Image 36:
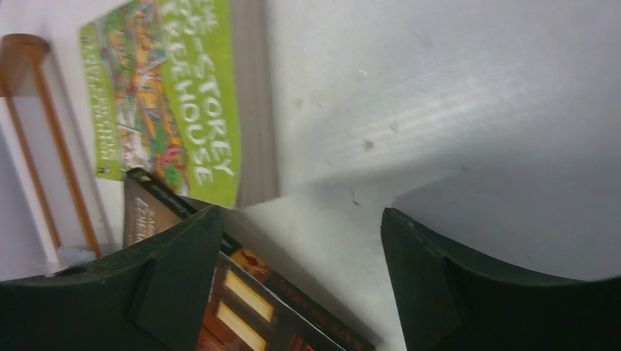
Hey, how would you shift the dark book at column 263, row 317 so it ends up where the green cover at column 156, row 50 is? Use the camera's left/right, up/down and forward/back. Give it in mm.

left: 70; up: 164; forward: 11

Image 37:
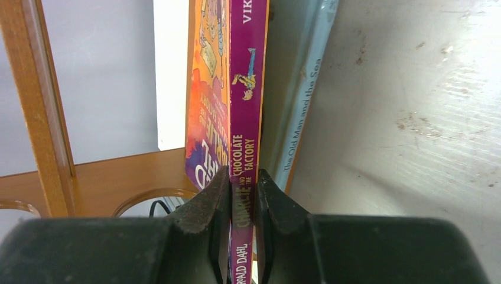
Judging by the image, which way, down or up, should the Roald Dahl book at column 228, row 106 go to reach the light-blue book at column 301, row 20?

up

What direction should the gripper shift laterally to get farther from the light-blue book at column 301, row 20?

left

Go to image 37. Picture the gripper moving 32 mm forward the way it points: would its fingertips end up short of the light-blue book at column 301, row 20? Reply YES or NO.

YES.

